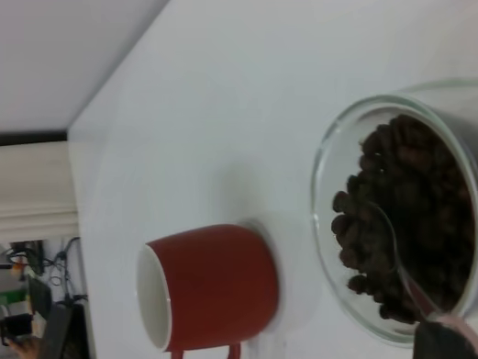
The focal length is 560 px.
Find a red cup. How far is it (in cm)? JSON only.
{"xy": [208, 287], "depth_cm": 38.7}
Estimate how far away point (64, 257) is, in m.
1.60
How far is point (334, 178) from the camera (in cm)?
23.9
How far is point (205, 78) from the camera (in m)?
0.49
